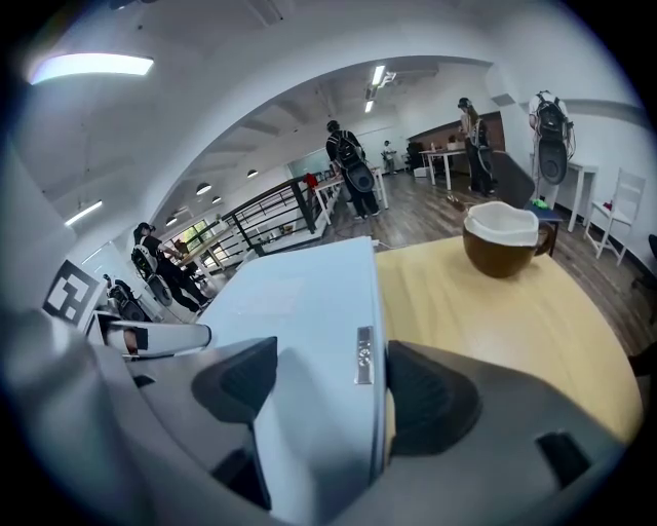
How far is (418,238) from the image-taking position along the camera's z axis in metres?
1.574

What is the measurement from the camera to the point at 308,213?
2.409m

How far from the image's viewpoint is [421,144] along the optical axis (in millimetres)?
4510

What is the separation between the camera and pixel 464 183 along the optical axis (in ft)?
8.751

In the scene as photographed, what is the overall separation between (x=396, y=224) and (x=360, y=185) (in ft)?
2.576

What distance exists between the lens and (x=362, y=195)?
236.6 centimetres

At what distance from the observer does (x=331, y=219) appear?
3194 mm

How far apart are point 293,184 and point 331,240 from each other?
102.5cm

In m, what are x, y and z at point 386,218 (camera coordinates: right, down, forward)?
(0.869, -0.713, 2.300)

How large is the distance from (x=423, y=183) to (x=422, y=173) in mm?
1242

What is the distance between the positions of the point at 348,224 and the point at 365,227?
0.418 m

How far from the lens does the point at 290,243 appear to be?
2.548 metres

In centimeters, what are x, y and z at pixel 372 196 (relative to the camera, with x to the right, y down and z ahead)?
(67.0, -109.5, 237.1)

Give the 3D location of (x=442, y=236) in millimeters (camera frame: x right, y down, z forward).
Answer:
(1210, -292, 1452)

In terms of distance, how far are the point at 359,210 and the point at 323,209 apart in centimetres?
69.6

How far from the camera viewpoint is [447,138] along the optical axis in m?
3.133

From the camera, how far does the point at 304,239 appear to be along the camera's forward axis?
2.481 metres

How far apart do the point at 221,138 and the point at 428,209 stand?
11.367 feet
